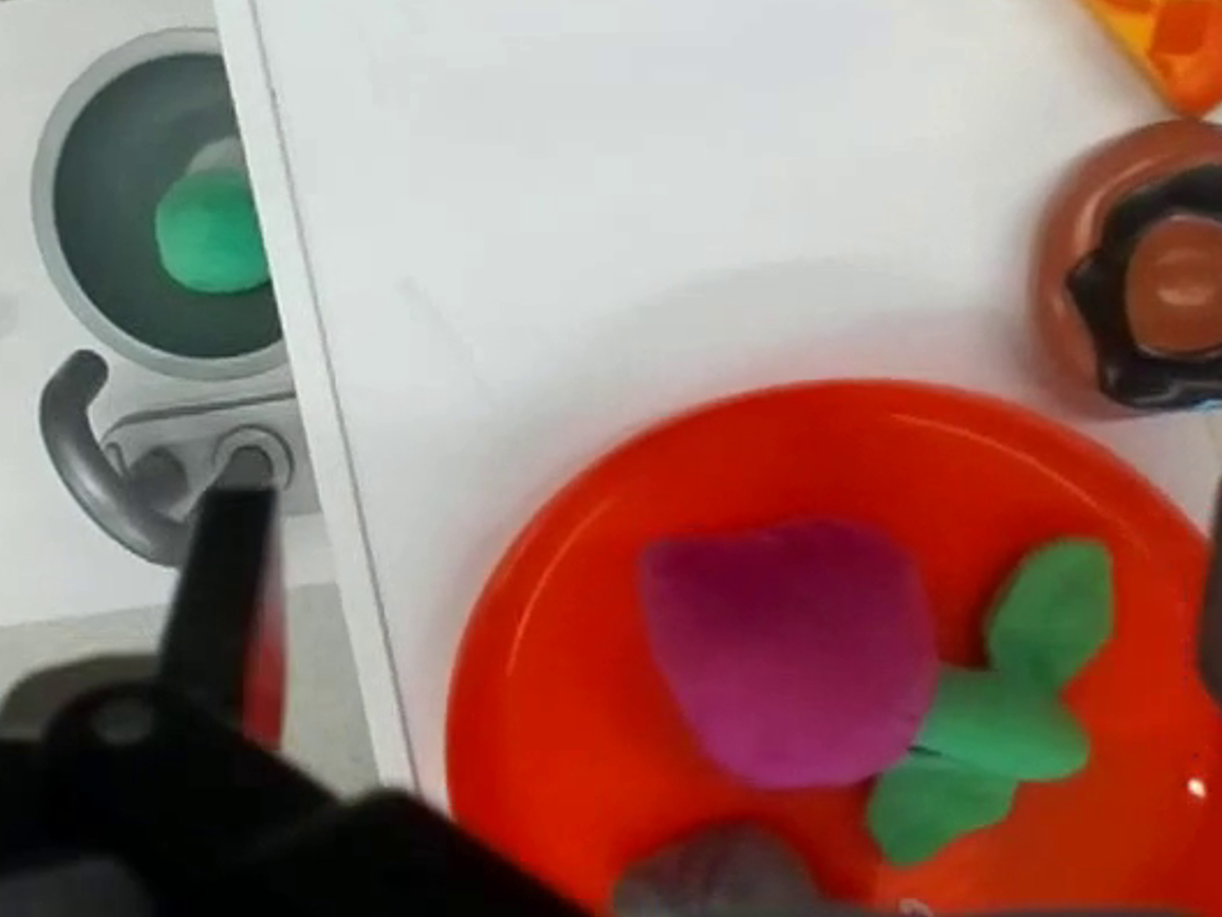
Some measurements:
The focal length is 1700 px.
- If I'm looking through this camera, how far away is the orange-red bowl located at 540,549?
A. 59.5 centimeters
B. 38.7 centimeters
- B. 38.7 centimeters
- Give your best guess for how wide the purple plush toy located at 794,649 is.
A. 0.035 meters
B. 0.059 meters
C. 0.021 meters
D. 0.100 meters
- B. 0.059 meters
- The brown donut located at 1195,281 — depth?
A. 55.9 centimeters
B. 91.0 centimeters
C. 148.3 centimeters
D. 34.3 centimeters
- D. 34.3 centimeters
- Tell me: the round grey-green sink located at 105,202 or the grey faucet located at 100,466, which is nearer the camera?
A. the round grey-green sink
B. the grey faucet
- B. the grey faucet
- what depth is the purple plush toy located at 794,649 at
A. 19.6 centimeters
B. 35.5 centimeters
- B. 35.5 centimeters
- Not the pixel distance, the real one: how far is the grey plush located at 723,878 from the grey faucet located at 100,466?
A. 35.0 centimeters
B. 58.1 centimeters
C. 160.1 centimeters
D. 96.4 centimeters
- A. 35.0 centimeters
